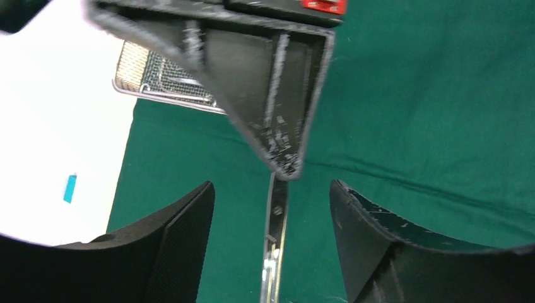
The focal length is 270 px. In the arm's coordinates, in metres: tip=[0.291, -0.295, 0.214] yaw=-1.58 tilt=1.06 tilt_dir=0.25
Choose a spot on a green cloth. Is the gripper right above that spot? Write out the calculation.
Green cloth: pixel (422, 136)
Spot straight below the gripper: (339, 187)
Gap right in the image ≈ 0.090 m
Gap up in the image ≈ 0.056 m
Image right, in the arm's axes = (cos(yaw), sin(yaw)) = (cos(-1.58), sin(-1.58)) = (-0.009, -1.000)
Image up, in the arm's axes = (-sin(yaw), cos(yaw)) = (1.000, -0.009)
Move = gap right × image right + gap up × image up = 0.090 × (-0.009, -1.000) + 0.056 × (1.000, -0.009) = (0.055, -0.091) m
Target = tip + move = (0.291, -0.295) + (0.055, -0.091) = (0.346, -0.386) m
Distance to move = √(0.055² + (-0.091)²) = 0.106 m
Lined up (within 0.02 m)? 0.106 ≥ 0.02, so no
